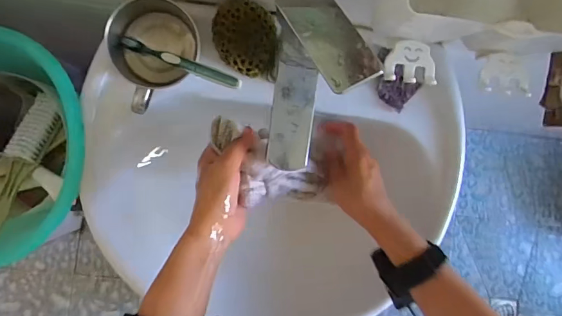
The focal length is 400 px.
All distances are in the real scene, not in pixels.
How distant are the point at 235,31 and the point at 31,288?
1127 millimetres

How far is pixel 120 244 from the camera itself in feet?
1.605

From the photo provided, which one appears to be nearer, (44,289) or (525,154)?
(44,289)

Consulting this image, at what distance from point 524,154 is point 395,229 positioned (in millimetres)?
1155

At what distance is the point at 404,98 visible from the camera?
0.521m

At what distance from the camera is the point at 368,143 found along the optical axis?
53.3 cm

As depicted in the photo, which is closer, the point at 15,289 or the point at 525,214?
the point at 15,289

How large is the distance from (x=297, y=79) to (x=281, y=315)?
37.5cm

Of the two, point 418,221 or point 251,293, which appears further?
point 251,293

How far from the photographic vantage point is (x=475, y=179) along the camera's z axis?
4.383 feet

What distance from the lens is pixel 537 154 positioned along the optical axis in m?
1.349

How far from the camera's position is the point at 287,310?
59.9 cm

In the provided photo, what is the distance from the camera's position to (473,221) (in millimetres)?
1340

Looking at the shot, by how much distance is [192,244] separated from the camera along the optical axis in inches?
14.33

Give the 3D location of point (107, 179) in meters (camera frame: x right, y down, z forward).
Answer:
(-0.211, 0.025, 0.483)

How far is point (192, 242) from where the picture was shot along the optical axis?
1.195 feet

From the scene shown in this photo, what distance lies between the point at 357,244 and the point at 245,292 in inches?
7.67

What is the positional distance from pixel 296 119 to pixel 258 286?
327 millimetres

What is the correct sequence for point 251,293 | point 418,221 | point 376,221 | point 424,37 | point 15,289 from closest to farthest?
point 424,37 < point 376,221 < point 418,221 < point 251,293 < point 15,289

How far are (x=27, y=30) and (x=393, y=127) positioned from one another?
569 mm

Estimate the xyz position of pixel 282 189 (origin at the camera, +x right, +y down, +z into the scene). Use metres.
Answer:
(0.002, 0.035, 0.464)

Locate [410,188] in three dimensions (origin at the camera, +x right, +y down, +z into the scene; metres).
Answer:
(0.170, 0.039, 0.527)

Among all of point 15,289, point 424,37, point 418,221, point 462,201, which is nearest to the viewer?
point 424,37
